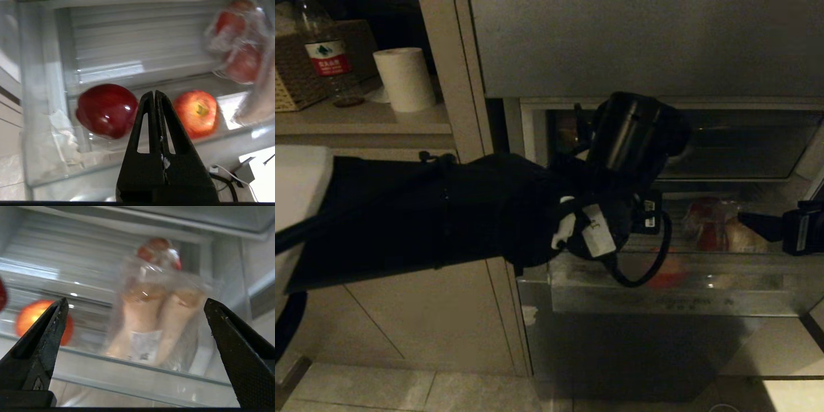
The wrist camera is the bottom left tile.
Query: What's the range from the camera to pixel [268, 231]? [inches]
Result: 9.1in.
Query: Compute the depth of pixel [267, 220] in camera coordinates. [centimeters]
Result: 22.9cm.
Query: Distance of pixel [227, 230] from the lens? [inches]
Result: 9.8in.
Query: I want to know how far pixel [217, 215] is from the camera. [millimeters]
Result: 243mm.
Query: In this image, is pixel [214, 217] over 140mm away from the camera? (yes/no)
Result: Yes.
